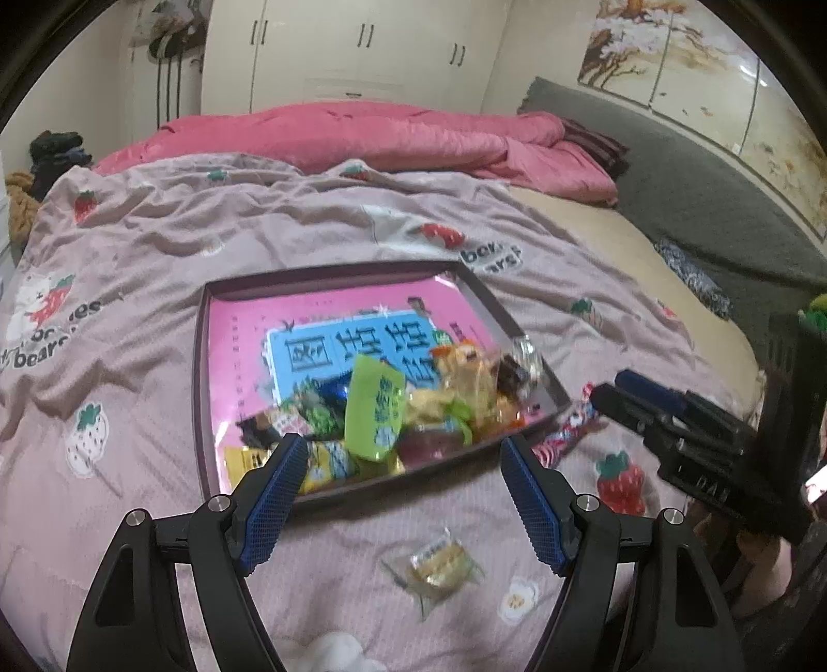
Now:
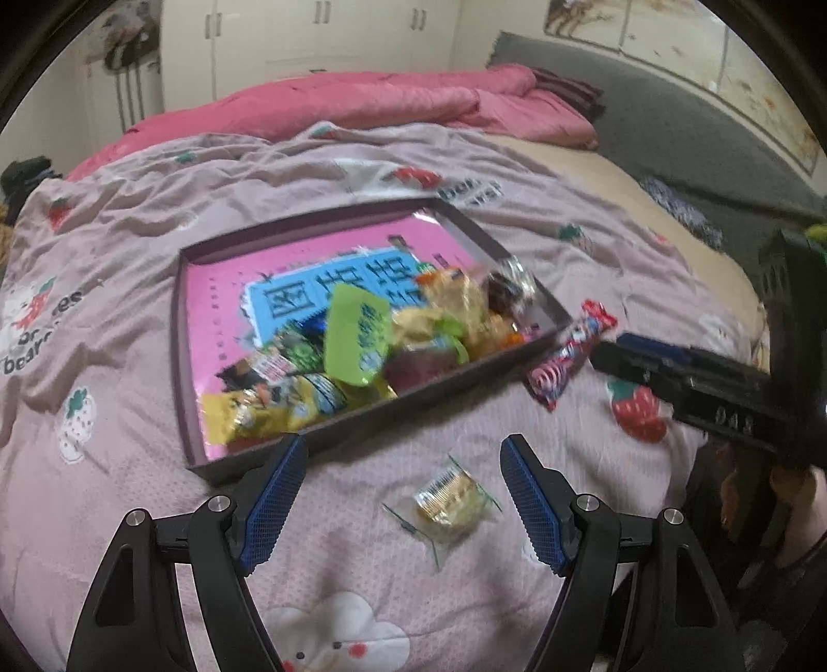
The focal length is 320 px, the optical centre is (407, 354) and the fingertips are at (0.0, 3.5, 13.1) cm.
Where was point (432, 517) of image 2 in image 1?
[423, 578]
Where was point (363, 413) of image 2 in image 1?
[372, 484]
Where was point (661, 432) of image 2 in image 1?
[639, 512]
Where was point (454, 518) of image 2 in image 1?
[442, 580]
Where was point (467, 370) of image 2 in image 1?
[470, 451]
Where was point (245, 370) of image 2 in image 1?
[264, 425]
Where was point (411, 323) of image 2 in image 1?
[425, 406]
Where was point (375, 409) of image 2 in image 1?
[383, 482]
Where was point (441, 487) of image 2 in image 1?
[434, 552]
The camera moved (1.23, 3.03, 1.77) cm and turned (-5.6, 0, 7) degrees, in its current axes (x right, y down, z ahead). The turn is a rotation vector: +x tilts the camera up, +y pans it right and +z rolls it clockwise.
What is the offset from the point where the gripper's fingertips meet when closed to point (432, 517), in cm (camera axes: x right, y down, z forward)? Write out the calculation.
Same point in image 1: (423, 578)
Lens distortion: too large to triangulate
Depth by eye: about 15.4 cm
Right of the camera: about 1.3 cm
Down from the camera: about 8.7 cm
Offset = (right, down, depth) - fingertips = (1.3, 8.7, 15.4) - (0.0, 3.5, 13.1) = (1.3, 5.2, 2.3) cm
Between the fingers? no
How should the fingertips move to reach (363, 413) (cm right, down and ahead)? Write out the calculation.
Same point in image 1: (372, 484)
Lens distortion: too large to triangulate
Depth by eye: about 17.3 cm
Right of the camera = (x - centre x) * depth / focal length = (363 - 407) * 17.3 / 320 = -2.4 cm
Down from the camera = (y - centre y) * depth / focal length = (413 - 354) * 17.3 / 320 = 3.2 cm
Offset = (right, down, depth) - fingertips = (-2.4, 3.2, 17.3) - (0.0, 3.5, 13.1) = (-2.4, -0.3, 4.2) cm
Between the fingers? no
